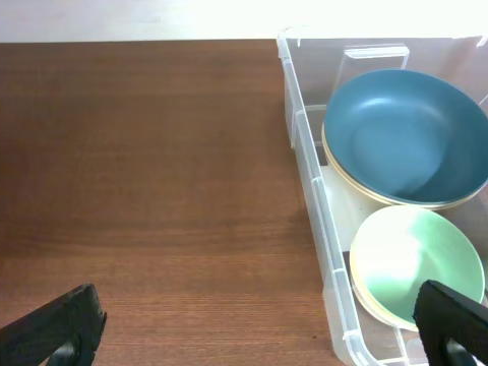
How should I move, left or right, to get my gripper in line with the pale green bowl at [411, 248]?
right
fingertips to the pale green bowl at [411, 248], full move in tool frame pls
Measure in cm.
17.1 cm right, 16.0 cm down, 23.6 cm forward
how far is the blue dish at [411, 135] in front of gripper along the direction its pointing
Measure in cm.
about 36.2 cm
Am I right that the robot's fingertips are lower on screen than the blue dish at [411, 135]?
yes
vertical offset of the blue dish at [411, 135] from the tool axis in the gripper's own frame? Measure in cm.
6.6 cm down
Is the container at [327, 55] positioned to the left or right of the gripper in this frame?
right
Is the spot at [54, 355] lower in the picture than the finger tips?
yes
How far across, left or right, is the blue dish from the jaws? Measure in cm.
20.3 cm right
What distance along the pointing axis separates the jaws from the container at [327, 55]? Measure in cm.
about 40.3 cm
